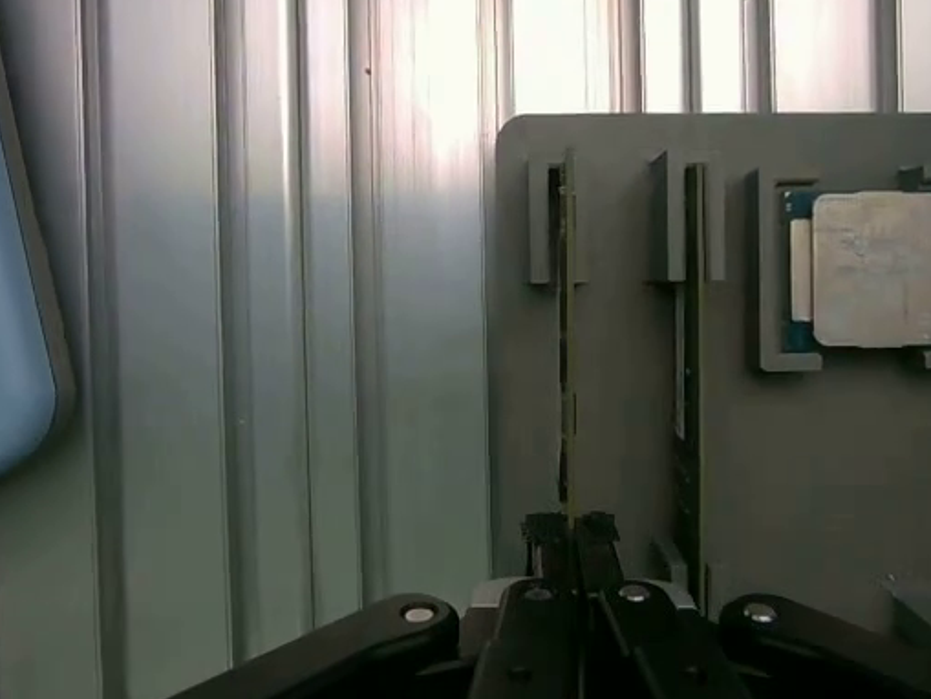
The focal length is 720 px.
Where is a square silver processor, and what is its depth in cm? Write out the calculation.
Position in the image: (888, 247)
Endpoints: (886, 193), (886, 346)
Size in the image = 346 − 193 = 153 px
Physical size ≈ 4.3 cm
Depth = focal length × physical size / size in the image = 720 × 4.3 / 153 = 20.2 cm
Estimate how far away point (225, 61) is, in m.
0.22
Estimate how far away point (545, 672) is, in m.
0.09
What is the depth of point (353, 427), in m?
0.22
